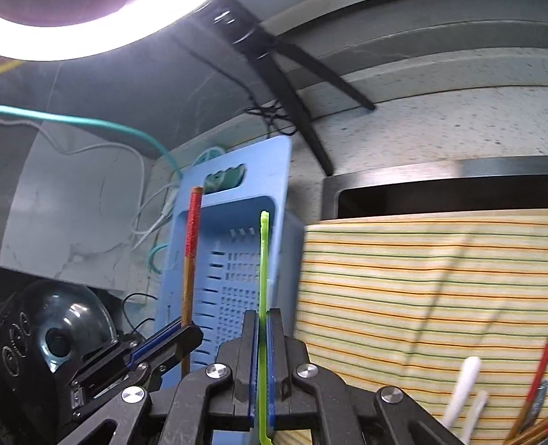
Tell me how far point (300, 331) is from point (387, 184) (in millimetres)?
170

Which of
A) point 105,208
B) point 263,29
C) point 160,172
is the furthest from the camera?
point 160,172

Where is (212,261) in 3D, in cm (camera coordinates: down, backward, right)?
(5.4, -37.2, -8.6)

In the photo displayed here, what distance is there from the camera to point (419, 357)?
16.4 cm

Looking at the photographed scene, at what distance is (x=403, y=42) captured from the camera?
0.211m

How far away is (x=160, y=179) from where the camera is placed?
55.4 cm

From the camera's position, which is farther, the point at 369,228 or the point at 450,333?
the point at 369,228

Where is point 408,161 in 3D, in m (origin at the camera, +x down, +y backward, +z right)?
(-0.066, -0.255, 0.141)

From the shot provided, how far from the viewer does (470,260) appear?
0.533ft

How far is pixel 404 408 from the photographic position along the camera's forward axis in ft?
0.192

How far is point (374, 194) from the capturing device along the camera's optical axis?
0.880ft

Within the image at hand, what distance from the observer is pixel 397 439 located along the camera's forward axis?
0.047 meters

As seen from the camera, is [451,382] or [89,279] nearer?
[451,382]

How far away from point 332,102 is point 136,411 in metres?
0.349

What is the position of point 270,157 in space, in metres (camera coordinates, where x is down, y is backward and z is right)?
(-0.063, -0.258, -0.003)

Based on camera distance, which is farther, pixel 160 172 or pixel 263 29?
pixel 160 172

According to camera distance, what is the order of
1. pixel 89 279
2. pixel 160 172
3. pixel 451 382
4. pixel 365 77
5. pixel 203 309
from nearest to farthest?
pixel 451 382 < pixel 365 77 < pixel 203 309 < pixel 89 279 < pixel 160 172

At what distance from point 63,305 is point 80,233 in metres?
0.232

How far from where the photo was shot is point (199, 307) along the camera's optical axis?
350 mm

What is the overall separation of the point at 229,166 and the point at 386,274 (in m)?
0.198

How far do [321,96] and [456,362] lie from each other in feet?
1.026

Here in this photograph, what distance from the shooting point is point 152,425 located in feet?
0.190

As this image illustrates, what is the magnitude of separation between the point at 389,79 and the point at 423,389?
30.2 centimetres
